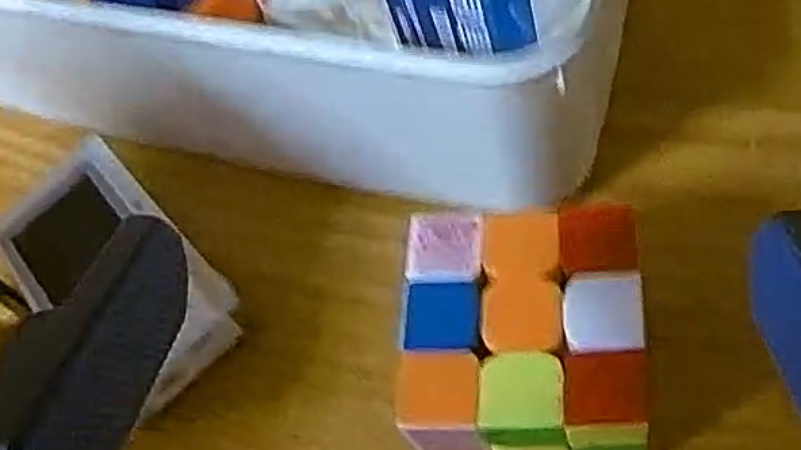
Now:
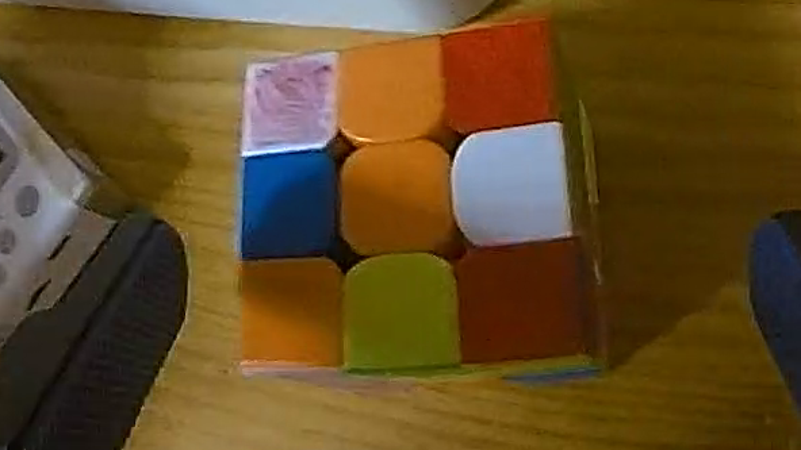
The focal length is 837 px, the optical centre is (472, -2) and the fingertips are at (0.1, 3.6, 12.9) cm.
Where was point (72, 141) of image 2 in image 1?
[209, 264]
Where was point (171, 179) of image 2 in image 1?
[297, 305]
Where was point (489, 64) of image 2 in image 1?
[589, 231]
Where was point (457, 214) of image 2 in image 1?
[565, 328]
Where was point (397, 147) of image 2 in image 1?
[525, 282]
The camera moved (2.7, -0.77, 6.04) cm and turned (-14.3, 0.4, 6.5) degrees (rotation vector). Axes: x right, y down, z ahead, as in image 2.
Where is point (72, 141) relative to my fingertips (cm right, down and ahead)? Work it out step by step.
Match in image 1: (209, 264)
Lens distortion: too large to triangulate
Estimated depth ≈ 20.0 cm
Right of the camera ≈ -10.5 cm
Down from the camera ≈ 3.8 cm
Offset = (right, down, depth) - fingertips = (-10.5, 3.8, 20.0) - (0.1, 3.6, 12.9) = (-10.6, 0.2, 7.1) cm
Would closing now pinch that exact spot? no
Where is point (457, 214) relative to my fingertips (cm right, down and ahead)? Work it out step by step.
Match in image 1: (565, 328)
Lens distortion: too large to triangulate
Estimated depth ≈ 12.0 cm
Right of the camera = (x - centre x) · depth / focal length = (457 - 472) · 12.0 / 837 = -0.2 cm
Down from the camera = (y - centre y) · depth / focal length = (214 - (-2)) · 12.0 / 837 = 3.1 cm
Offset = (right, down, depth) - fingertips = (-0.2, 3.1, 12.0) - (0.1, 3.6, 12.9) = (-0.3, -0.5, -0.9) cm
Would closing now pinch that exact spot? yes
